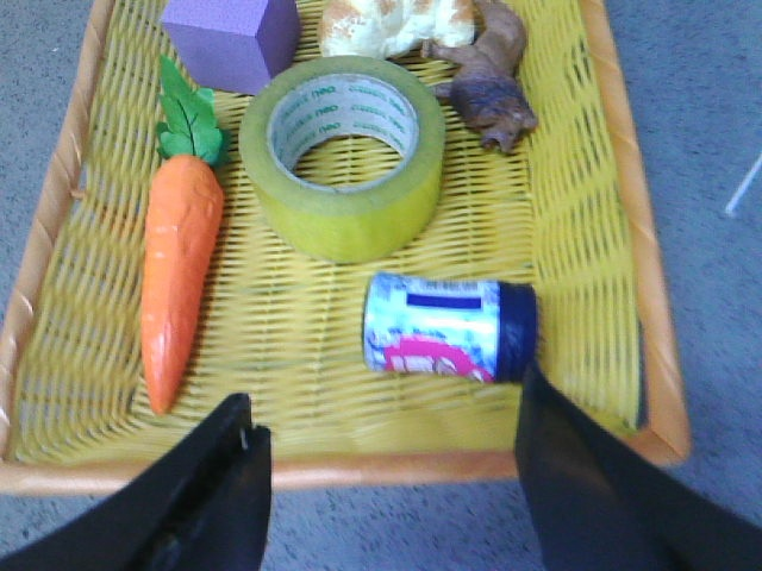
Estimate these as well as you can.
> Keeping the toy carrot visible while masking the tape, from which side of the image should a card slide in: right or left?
Right.
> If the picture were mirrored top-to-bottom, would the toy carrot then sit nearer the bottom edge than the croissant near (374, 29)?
No.
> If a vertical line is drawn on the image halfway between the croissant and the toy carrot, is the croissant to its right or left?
Right.
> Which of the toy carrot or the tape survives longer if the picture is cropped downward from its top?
The toy carrot.
